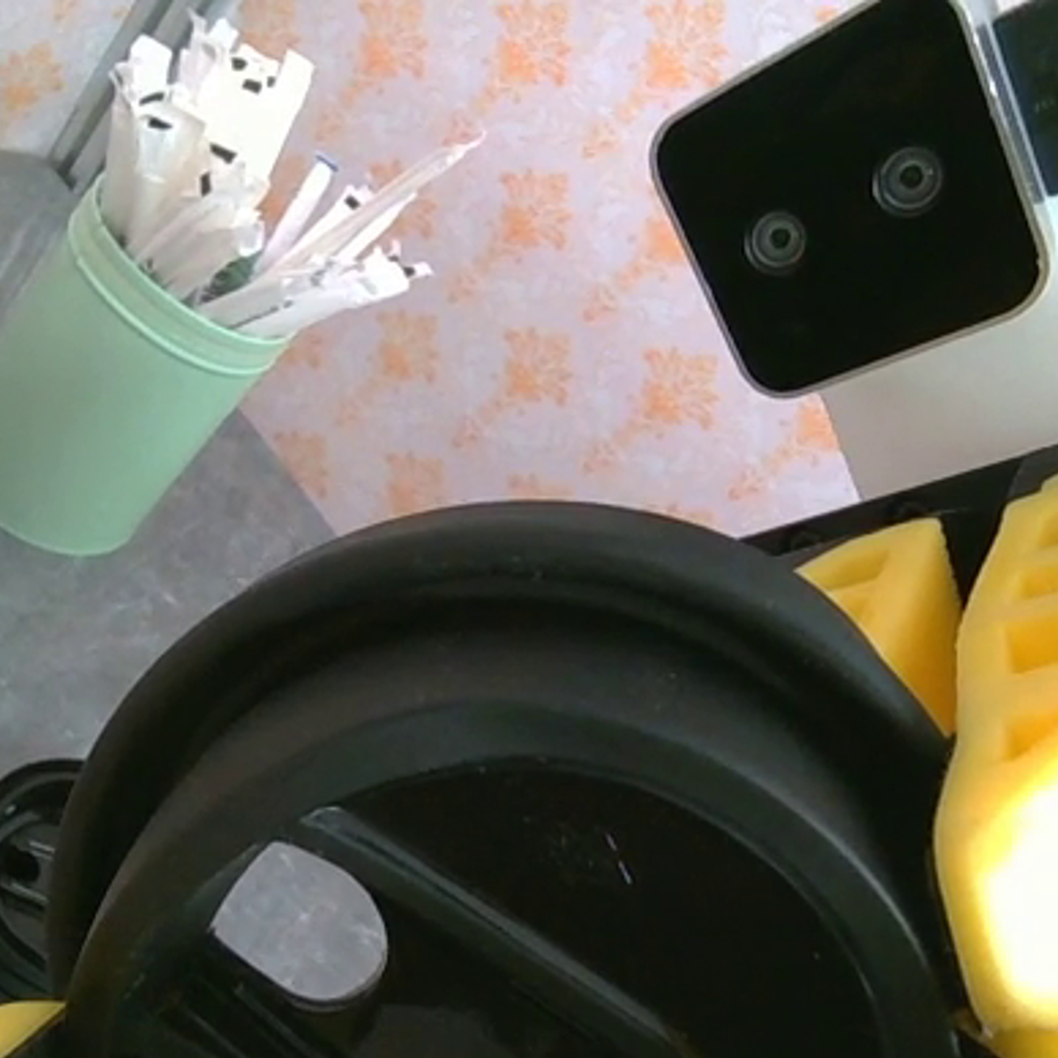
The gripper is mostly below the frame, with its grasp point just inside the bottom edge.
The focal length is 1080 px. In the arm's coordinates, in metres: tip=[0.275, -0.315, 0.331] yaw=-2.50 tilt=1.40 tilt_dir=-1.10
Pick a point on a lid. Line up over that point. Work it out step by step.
Lid: pixel (538, 819)
Spot straight below the gripper: (510, 1053)
Offset right in the picture ≈ -0.018 m, after correcting for the viewing angle (in raw pixels, the point is right of the landing spot)
Offset up in the picture ≈ 0.003 m
Picture right, in the arm's axes = (cos(yaw), sin(yaw)) = (cos(-2.50), sin(-2.50)) = (-0.801, -0.598)
Picture up, in the arm's axes = (-sin(yaw), cos(yaw)) = (0.598, -0.801)
Move = offset right × picture right + offset up × picture up = -0.018 × (-0.801, -0.598) + 0.003 × (0.598, -0.801) = (0.016, 0.008) m
Target = tip + move = (0.275, -0.315) + (0.016, 0.008) = (0.291, -0.307) m
Length of the move = √(0.016² + 0.008²) = 0.018 m
Lined up to begin with (within 0.02 m)? 0.018 < 0.02, so yes
